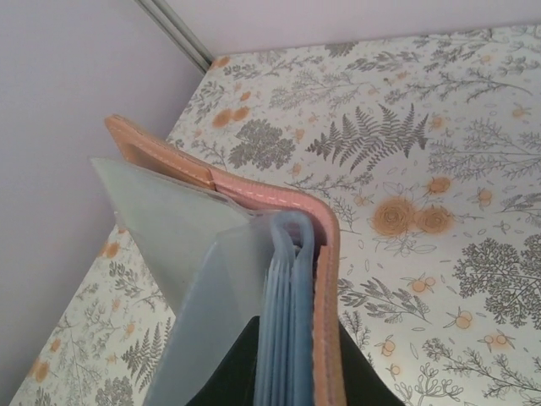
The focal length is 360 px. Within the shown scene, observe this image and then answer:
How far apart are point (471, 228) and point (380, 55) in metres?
0.28

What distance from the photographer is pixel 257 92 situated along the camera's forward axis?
0.61 meters

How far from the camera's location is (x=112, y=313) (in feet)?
1.78

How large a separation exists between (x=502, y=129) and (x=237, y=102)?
40.8 centimetres

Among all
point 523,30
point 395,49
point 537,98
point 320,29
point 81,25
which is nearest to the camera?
point 537,98

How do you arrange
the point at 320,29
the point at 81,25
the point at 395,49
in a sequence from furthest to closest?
the point at 81,25, the point at 320,29, the point at 395,49

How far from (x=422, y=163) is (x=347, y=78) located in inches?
7.55

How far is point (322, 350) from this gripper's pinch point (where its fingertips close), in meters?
0.03

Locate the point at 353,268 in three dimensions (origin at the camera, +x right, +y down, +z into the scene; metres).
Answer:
(0.087, 0.068, 0.371)

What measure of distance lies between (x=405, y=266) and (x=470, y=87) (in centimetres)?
22.0

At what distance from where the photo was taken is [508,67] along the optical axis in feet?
1.25

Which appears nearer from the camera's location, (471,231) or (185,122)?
(471,231)

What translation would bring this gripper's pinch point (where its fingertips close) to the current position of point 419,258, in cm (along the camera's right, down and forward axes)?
(13.6, 1.8, 24.4)

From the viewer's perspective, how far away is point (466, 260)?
1.036 feet

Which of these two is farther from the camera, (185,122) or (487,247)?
(185,122)

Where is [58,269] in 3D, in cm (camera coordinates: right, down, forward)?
(-35.7, 11.2, 63.0)

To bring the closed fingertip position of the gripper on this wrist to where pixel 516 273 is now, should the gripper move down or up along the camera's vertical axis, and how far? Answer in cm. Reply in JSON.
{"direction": "down", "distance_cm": 2.4}

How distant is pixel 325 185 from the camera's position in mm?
441

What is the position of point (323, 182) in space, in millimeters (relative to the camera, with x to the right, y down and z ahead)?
(66, -25, 445)

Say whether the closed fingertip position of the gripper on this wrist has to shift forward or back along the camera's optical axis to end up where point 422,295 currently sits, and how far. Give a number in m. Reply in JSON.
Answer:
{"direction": "forward", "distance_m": 0.227}

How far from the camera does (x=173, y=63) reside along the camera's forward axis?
723 millimetres

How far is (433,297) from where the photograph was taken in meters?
0.32

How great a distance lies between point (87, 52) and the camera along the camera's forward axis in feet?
1.99

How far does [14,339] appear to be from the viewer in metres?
0.60

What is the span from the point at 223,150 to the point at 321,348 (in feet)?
1.74

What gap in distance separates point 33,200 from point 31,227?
0.142 ft

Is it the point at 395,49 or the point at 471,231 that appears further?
the point at 395,49
